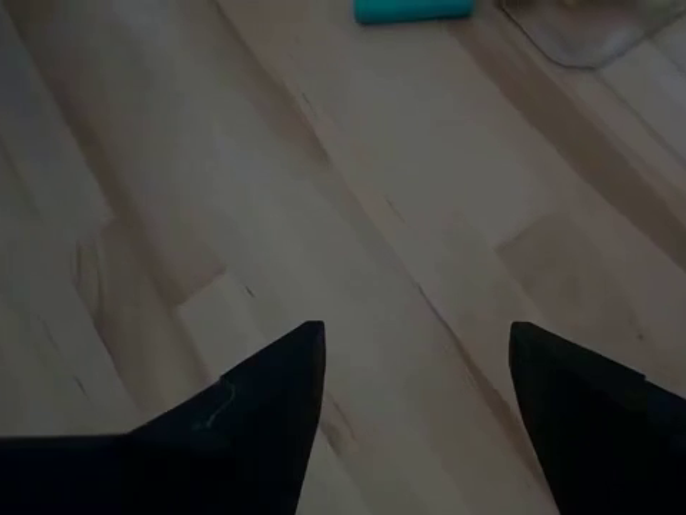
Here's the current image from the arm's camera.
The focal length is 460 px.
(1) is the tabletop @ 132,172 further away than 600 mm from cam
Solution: No.
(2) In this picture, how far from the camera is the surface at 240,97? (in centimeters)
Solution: 31.9 cm from the camera.
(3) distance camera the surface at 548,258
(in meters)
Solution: 0.254 m from the camera.
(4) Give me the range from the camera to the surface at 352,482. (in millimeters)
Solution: Maybe 254 mm.
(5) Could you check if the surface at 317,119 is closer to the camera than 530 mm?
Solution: Yes.
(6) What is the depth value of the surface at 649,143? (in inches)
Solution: Somewhere near 10.0 in.
